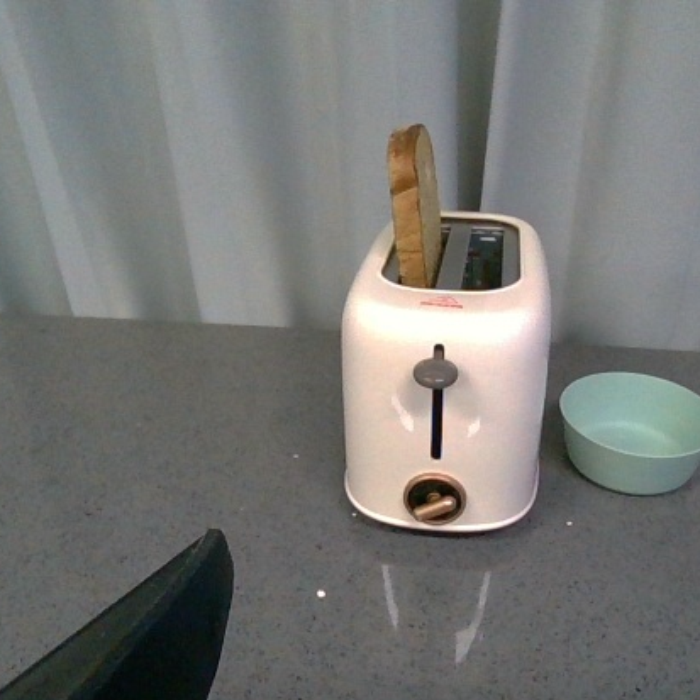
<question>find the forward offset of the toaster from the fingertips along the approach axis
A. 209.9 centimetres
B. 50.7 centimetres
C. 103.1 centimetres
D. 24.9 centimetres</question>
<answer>D</answer>
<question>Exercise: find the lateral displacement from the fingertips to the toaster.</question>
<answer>0.3 centimetres left</answer>
